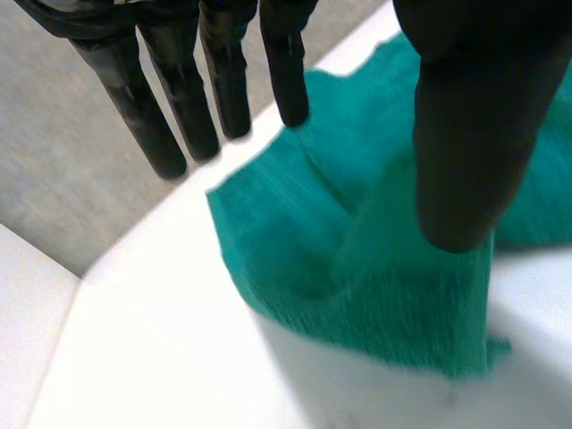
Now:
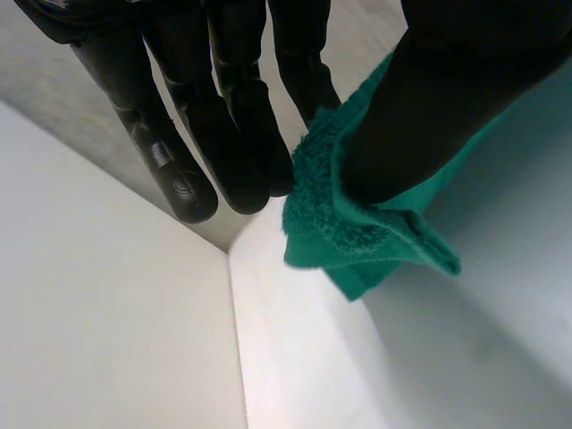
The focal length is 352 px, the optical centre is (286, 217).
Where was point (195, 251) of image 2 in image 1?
[24, 271]
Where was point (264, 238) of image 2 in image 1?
[123, 258]
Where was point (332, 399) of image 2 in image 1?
out of view
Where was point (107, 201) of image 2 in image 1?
out of view
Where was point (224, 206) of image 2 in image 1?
[84, 217]
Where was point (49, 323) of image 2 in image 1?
out of view
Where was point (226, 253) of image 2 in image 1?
[79, 278]
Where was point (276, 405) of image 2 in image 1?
out of view
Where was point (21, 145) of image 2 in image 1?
out of view
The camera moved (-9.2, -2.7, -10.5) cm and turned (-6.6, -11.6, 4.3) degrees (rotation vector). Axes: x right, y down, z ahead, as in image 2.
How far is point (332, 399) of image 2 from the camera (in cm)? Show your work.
In image 1: out of view, so can't triangulate
Estimated depth ≈ 33.0 cm
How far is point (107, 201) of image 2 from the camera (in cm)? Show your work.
In image 1: out of view, so can't triangulate
Estimated depth ≈ 61.1 cm
